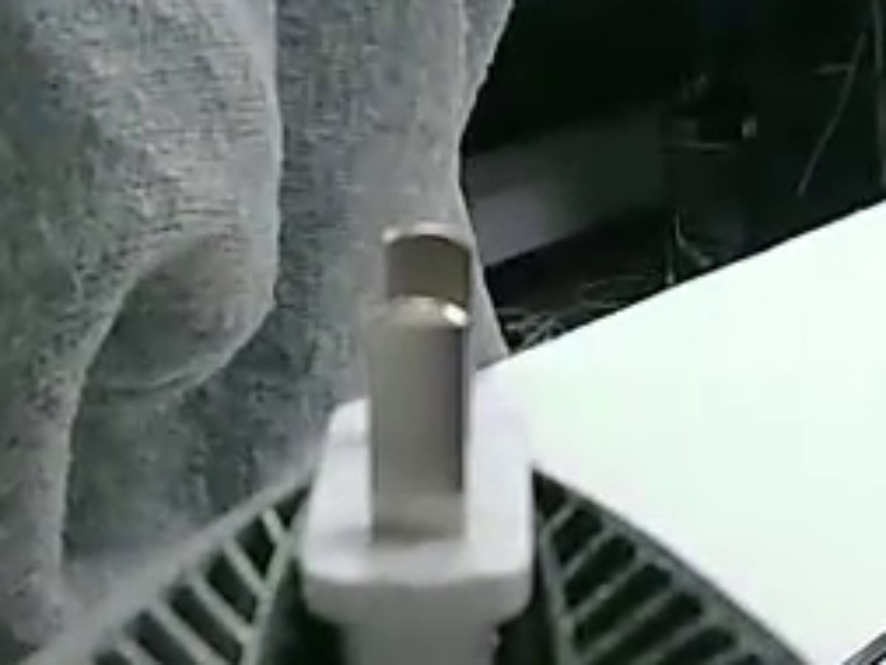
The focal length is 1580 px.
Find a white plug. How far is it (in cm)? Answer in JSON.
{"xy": [418, 516], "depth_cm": 11.4}
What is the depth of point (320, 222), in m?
0.443
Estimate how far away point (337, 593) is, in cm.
11.1
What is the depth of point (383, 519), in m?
0.114
